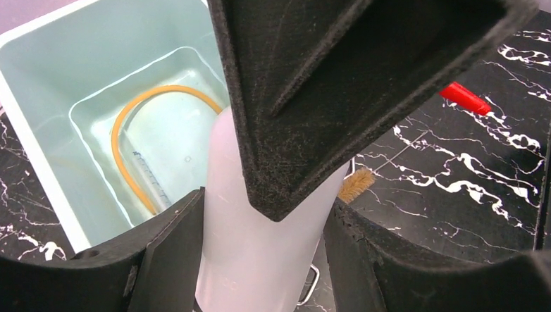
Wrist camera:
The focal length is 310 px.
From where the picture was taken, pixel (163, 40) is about 0.385 metres away.
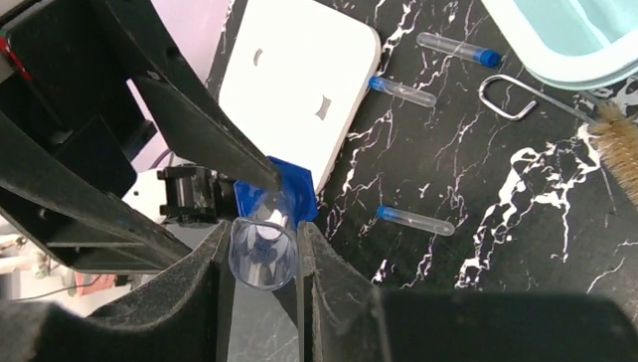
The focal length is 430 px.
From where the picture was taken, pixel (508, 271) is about 0.363 metres away.
